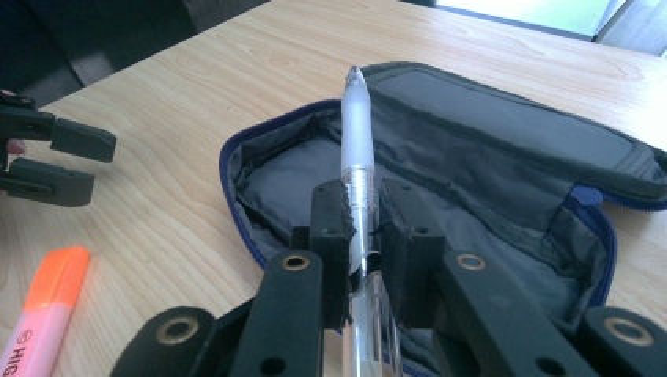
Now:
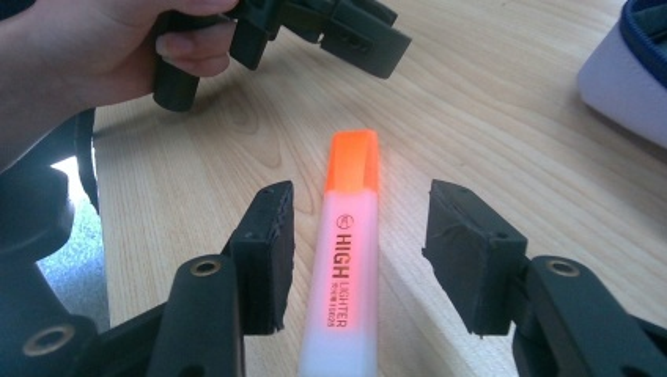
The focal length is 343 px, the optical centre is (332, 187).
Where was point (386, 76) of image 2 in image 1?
[84, 203]
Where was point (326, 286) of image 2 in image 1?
out of view
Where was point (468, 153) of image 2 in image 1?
[156, 250]
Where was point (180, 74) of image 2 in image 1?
out of view
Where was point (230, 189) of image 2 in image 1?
out of view
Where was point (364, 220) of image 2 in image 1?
[40, 333]
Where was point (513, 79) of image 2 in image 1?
[209, 179]
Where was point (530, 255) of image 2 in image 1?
hidden
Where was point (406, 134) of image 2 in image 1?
[118, 239]
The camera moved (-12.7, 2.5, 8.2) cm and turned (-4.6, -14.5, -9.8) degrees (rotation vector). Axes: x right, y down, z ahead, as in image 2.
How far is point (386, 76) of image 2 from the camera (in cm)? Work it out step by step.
Match in image 1: (84, 203)
Lens distortion: small
With the camera's turn undone = (84, 203) rotated by (4.6, 14.5, 9.8) degrees = (200, 145)
Disparity in x = 200 - 386 = -186 px
Pixels from centre = 200 - 332 = -132 px
Depth = (focal length * move right - pixels from centre * move ahead) / disparity = (343 * (-12.7) - (-132) * 8.2) / (-186) = (-4356.1 - (-1082.4)) / (-186) = -3273.7 / (-186) = 17.6 cm
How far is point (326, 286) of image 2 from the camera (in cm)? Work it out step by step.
Match in image 1: out of view, so can't triangulate
Estimated depth ≈ 12.3 cm
